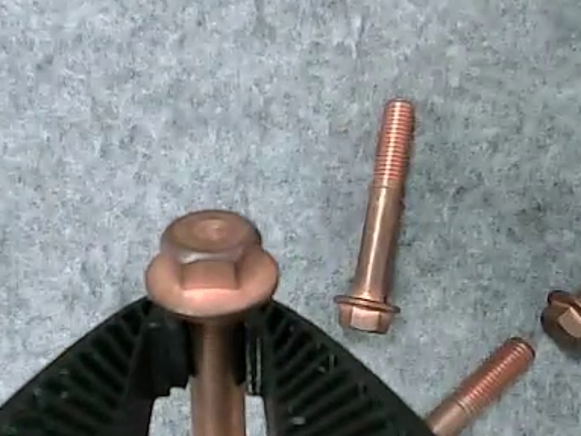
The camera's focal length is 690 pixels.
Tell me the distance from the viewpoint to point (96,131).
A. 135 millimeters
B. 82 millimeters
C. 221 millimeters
C. 221 millimeters
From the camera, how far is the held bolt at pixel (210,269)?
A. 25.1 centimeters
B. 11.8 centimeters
B. 11.8 centimeters
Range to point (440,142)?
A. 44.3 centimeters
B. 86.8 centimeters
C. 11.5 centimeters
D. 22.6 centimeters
D. 22.6 centimeters
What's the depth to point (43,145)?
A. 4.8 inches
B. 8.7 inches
B. 8.7 inches
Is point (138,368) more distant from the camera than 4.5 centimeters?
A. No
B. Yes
B. Yes
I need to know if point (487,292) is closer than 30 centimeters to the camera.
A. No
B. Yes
B. Yes
